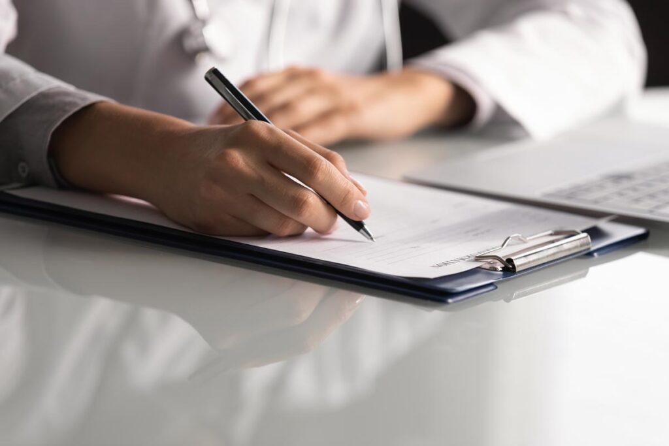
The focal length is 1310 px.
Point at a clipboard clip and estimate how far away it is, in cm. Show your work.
Pixel: (534, 250)
Endpoints: (474, 259), (589, 238)
Span in pixels = √((589 - 474)² + (259 - 238)²) = 117 px
Physical span ≈ 5.8 cm
Depth = focal length × physical span / span in pixels = 1310 × 5.8 / 117 = 64.9 cm
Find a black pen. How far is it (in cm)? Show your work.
Pixel: (258, 115)
Endpoints: (209, 70), (372, 240)
Span in pixels = √((372 - 209)² + (240 - 70)²) = 236 px
Physical span ≈ 12.5 cm
Depth = focal length × physical span / span in pixels = 1310 × 12.5 / 236 = 69.4 cm
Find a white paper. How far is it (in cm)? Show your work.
Pixel: (396, 226)
Endpoints: (15, 191), (588, 226)
Span in pixels = √((588 - 15)² + (226 - 191)²) = 574 px
Physical span ≈ 30.4 cm
Depth = focal length × physical span / span in pixels = 1310 × 30.4 / 574 = 69.4 cm
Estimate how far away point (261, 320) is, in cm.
57.6
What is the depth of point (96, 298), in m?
0.60
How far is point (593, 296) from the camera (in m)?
0.62
